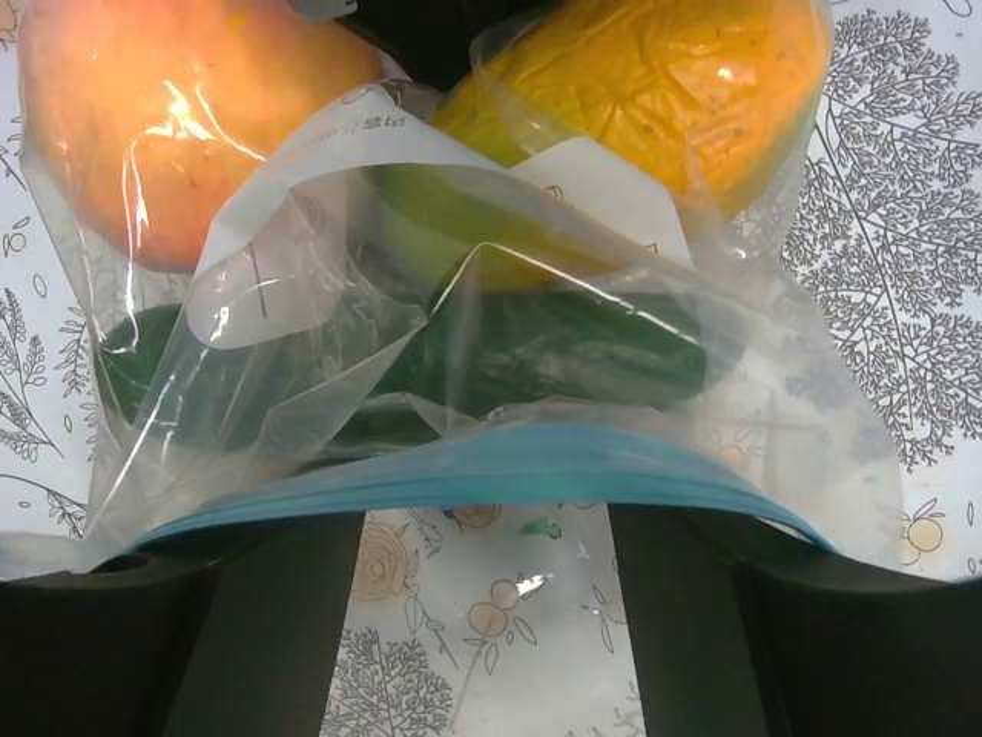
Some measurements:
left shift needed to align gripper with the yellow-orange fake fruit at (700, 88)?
No
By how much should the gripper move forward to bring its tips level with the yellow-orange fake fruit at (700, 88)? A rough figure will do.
Something like 5 centimetres.
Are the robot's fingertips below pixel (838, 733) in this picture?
No.
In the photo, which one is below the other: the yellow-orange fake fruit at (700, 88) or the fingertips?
In the photo, the fingertips are below the yellow-orange fake fruit at (700, 88).
